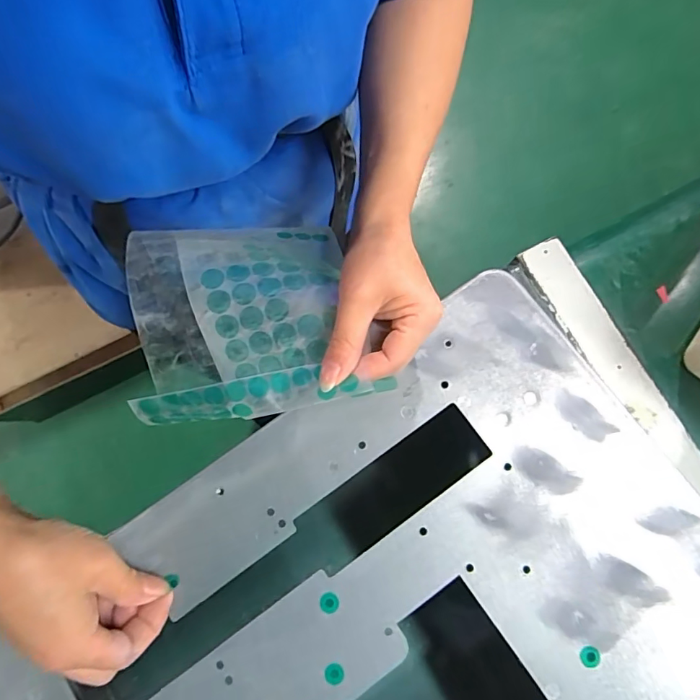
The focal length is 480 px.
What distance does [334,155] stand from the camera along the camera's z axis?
41.3cm

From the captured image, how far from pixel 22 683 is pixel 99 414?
1.07 meters

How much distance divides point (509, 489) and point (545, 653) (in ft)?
0.31

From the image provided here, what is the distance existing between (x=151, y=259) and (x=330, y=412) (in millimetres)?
148

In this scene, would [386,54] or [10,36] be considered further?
[386,54]

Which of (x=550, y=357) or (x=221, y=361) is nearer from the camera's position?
(x=221, y=361)

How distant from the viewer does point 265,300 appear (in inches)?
11.51

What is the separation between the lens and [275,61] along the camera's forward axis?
23.4 cm

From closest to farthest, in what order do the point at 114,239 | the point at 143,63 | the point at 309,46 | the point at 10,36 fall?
1. the point at 10,36
2. the point at 143,63
3. the point at 309,46
4. the point at 114,239

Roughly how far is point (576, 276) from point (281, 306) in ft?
1.06

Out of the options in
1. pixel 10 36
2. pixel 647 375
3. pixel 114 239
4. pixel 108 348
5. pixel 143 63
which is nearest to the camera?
pixel 10 36

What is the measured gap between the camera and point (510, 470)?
313 millimetres

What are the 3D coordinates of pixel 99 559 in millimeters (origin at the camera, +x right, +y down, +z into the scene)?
(-134, 112, 258)

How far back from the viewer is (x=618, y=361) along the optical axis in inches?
18.01

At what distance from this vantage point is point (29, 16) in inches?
7.05

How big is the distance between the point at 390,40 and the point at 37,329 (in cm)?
110.9

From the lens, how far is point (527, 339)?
0.33 m

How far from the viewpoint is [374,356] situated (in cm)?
27.7

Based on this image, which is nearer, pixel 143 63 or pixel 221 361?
pixel 143 63

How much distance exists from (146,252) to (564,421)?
289 mm

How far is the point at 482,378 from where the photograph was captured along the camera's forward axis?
0.33 meters

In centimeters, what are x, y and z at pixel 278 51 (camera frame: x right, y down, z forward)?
(-3.4, -14.2, 23.0)

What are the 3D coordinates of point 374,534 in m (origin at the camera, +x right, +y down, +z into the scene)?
(0.022, 0.165, 0.431)
